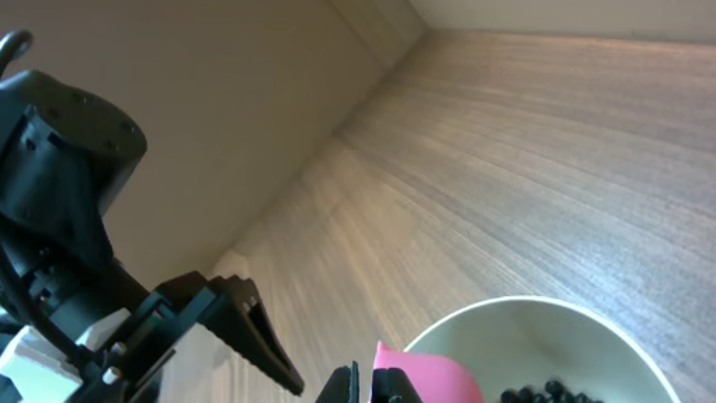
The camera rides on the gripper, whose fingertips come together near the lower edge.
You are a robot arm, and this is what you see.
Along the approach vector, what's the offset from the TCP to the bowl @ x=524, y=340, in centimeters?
It's 12.8 centimeters.
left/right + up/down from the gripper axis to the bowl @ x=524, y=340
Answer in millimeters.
It's 83 millimeters right and 91 millimeters down in the gripper's frame.
